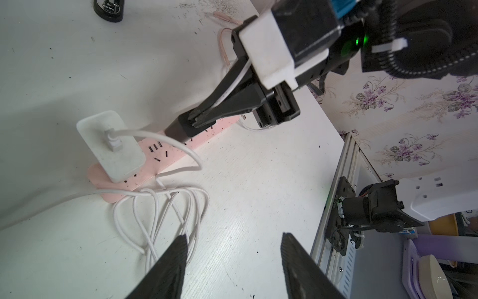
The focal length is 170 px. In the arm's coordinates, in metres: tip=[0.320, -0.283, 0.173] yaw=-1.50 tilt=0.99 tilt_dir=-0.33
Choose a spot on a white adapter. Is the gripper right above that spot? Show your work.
White adapter: at (118, 153)
Going straight down, the gripper lands at: (172, 233)
Offset right in the image ≈ -0.074 m
Offset up in the image ≈ 0.063 m
Image right, in the arm's axes = (cos(yaw), sin(yaw)) = (cos(-1.50), sin(-1.50)) = (0.071, -0.997)
Image up, in the arm's axes = (-sin(yaw), cos(yaw)) = (0.997, 0.071)
Move = offset right * image right + offset up * image up = -0.074 * (0.071, -0.997) + 0.063 * (0.997, 0.071) = (0.058, 0.078) m
Target = tip + move = (0.320, -0.283) + (0.058, 0.078) = (0.378, -0.205) m
Distance to move = sqrt(0.058^2 + 0.078^2) = 0.097 m
Lined up (within 0.02 m)? 0.097 >= 0.02, so no
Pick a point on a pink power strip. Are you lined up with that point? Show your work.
Pink power strip: at (161, 154)
Going straight down, the gripper lands at: (172, 233)
Offset right in the image ≈ -0.034 m
Offset up in the image ≈ 0.089 m
Image right, in the arm's axes = (cos(yaw), sin(yaw)) = (cos(-1.50), sin(-1.50)) = (0.071, -0.997)
Image up, in the arm's axes = (-sin(yaw), cos(yaw)) = (0.997, 0.071)
Move = offset right * image right + offset up * image up = -0.034 * (0.071, -0.997) + 0.089 * (0.997, 0.071) = (0.086, 0.040) m
Target = tip + move = (0.320, -0.283) + (0.086, 0.040) = (0.406, -0.243) m
Distance to move = sqrt(0.086^2 + 0.040^2) = 0.095 m
Lined up (within 0.02 m)? 0.095 >= 0.02, so no
